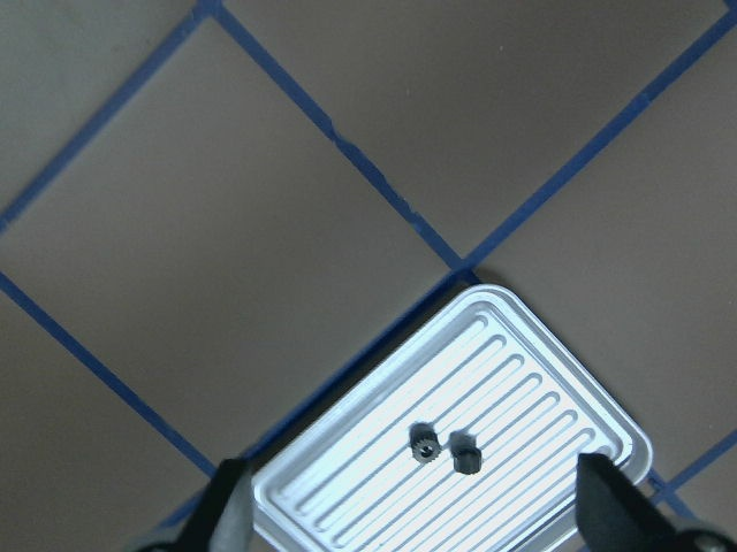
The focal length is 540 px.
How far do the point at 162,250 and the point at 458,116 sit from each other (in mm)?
219

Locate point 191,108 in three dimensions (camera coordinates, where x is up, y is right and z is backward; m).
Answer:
(0.110, -0.117, -0.350)

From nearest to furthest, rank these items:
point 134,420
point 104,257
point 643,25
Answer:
1. point 643,25
2. point 104,257
3. point 134,420

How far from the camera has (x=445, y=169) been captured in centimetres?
35.6

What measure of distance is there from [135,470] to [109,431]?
3.6 centimetres

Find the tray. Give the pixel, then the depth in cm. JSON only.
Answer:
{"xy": [494, 346], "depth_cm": 37.8}

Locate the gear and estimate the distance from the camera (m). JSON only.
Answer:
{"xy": [424, 441], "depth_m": 0.387}

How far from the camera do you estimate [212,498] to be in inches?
4.87

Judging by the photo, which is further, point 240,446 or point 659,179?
point 240,446

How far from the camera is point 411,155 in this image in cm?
35.5

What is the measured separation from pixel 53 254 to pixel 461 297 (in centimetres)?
28.4

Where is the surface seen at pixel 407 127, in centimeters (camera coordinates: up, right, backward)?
(9.8, 2.4, -35.1)

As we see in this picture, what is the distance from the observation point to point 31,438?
0.400 metres

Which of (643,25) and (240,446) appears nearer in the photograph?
(643,25)

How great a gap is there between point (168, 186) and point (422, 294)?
18.7 cm

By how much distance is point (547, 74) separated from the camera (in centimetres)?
34.3

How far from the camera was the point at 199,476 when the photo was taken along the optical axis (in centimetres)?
40.5

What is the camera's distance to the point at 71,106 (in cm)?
35.1

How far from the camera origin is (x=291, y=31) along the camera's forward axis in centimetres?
34.0
